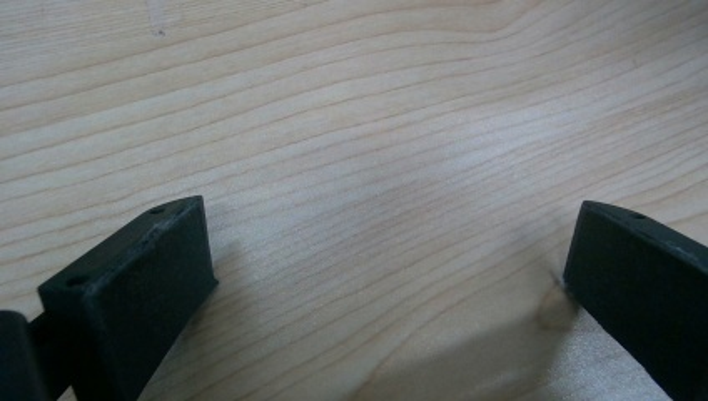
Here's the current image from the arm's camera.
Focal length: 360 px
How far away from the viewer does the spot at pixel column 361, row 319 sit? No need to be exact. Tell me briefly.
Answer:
Estimated at 94 millimeters.
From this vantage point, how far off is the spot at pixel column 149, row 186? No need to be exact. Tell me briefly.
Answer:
Close to 109 millimeters.
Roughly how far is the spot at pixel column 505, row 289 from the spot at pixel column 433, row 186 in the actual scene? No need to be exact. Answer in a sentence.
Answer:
I'd say 35 millimeters.
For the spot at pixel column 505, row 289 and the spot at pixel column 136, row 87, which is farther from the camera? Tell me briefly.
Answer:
Farther: the spot at pixel column 136, row 87
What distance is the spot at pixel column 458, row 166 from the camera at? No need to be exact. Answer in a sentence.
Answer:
The depth is 113 millimeters.
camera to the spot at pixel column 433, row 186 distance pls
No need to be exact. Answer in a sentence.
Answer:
It's about 110 millimeters away.
